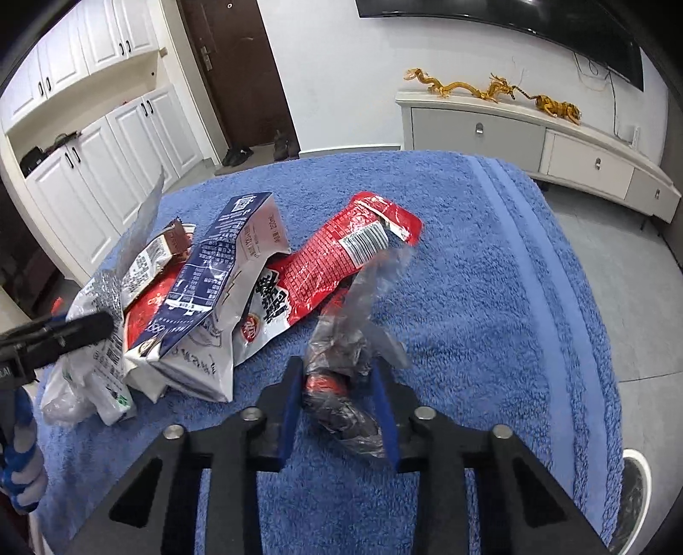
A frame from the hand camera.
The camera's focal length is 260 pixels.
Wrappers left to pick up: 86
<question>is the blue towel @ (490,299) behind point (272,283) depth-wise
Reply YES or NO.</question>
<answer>NO</answer>
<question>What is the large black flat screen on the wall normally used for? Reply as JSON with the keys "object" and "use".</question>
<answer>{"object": "television", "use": "watching shows and videos"}</answer>
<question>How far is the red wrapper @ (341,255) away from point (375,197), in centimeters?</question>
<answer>5.6 cm</answer>
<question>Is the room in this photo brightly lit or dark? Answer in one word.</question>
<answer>Bright</answer>
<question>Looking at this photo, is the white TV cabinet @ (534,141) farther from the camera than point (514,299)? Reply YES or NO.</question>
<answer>YES</answer>
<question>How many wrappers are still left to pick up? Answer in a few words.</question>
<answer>86 wrappers</answer>
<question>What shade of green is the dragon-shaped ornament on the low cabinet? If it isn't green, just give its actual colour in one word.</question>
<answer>Gold</answer>
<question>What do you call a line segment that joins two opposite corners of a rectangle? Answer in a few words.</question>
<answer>A diagonal</answer>
